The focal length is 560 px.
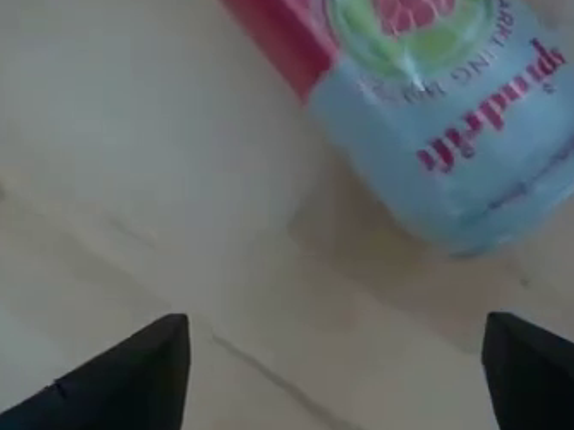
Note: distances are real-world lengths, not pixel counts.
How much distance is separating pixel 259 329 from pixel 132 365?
0.457 ft

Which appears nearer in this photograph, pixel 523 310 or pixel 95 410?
pixel 95 410

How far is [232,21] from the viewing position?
213mm

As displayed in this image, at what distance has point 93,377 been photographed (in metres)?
0.074

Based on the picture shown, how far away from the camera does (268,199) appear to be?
8.37 inches

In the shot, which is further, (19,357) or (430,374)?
(19,357)

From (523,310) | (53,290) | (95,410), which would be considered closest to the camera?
(95,410)

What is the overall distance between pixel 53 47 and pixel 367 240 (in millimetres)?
147

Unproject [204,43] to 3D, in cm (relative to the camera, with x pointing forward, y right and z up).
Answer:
(21.5, -3.2, 6.6)

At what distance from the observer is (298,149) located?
0.211m

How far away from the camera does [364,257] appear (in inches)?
8.19

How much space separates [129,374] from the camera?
2.92 inches

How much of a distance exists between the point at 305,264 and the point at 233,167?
4.7cm

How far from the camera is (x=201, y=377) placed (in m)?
0.217

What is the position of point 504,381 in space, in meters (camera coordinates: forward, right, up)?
(0.092, 0.036, -0.028)

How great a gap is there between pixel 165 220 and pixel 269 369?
0.234 feet

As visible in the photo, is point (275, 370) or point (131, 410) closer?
point (131, 410)

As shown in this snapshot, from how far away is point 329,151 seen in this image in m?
0.209

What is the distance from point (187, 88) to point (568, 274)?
0.157m

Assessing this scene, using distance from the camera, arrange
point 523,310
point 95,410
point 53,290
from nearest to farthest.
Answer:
point 95,410
point 523,310
point 53,290

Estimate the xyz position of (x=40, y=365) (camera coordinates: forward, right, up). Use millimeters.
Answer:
(226, -104, -63)

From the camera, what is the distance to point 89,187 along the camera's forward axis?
22.2 centimetres

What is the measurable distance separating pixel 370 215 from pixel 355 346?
5.0cm
